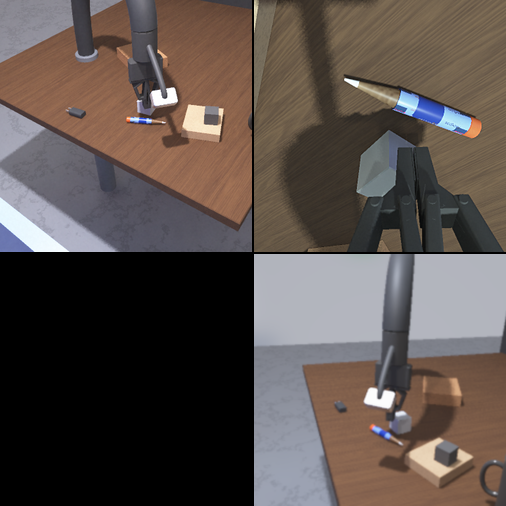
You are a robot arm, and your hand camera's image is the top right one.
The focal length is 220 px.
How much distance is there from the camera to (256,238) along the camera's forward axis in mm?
348

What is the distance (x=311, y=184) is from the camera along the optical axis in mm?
252

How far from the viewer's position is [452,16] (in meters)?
0.13

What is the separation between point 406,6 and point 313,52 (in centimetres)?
6.8

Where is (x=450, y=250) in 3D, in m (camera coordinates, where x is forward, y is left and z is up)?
(0.371, -0.121, -0.214)

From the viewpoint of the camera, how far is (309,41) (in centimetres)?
14.8

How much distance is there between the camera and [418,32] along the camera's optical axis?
14.1 centimetres

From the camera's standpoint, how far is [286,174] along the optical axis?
0.24 m

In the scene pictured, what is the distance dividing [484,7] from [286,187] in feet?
0.84

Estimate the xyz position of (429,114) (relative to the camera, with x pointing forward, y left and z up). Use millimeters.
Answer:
(163, -37, 9)

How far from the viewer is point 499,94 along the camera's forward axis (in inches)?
6.64

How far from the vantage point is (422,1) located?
0.13 m

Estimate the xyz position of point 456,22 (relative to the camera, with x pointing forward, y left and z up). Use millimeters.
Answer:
(136, -48, 66)

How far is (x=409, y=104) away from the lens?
6.23 inches
